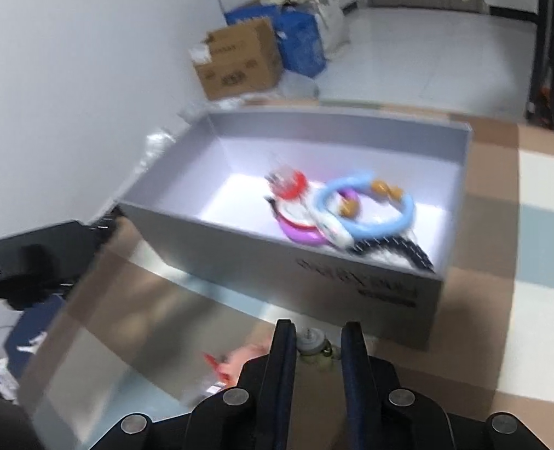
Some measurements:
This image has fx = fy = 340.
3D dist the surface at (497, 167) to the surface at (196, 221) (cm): 20.3
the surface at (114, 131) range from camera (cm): 94.6
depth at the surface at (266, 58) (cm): 99.9
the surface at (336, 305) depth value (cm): 14.3
